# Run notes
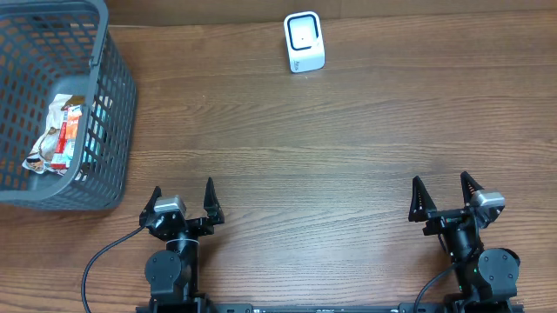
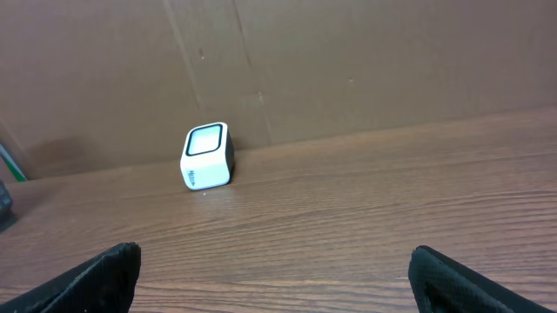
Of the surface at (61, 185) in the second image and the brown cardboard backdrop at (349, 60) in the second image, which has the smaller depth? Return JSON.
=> {"value": "brown cardboard backdrop at (349, 60) in the second image"}
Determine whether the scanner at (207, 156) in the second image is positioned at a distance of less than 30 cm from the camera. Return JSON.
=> {"value": false}
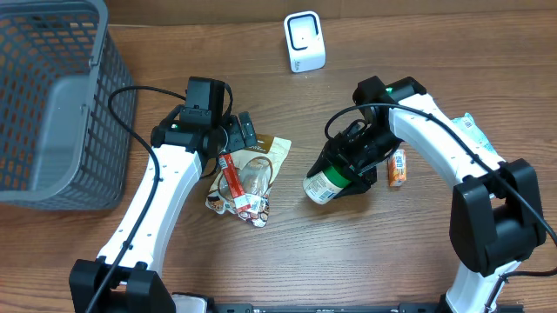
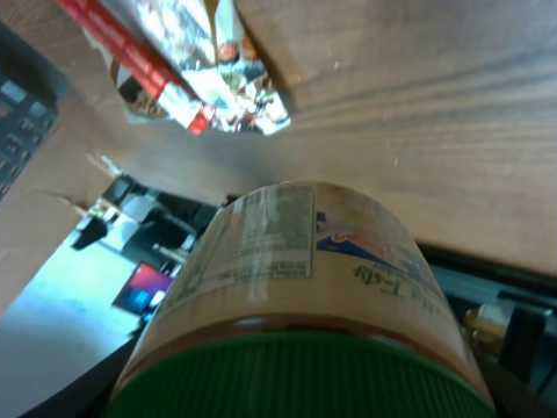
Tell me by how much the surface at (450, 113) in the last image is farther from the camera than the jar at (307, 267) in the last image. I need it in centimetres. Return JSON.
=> {"value_cm": 11.7}
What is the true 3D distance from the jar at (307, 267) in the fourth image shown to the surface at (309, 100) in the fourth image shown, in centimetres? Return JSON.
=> {"value_cm": 19.2}
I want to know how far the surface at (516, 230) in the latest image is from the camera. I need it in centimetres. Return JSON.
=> {"value_cm": 23.9}
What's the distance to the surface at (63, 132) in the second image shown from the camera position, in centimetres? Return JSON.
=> {"value_cm": 76.9}
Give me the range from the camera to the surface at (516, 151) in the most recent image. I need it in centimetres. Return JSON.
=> {"value_cm": 18.0}
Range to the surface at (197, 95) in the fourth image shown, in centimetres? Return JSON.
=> {"value_cm": 24.3}
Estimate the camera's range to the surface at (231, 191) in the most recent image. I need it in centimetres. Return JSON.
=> {"value_cm": 52.7}
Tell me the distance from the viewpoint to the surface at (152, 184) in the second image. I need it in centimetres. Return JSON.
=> {"value_cm": 61.5}
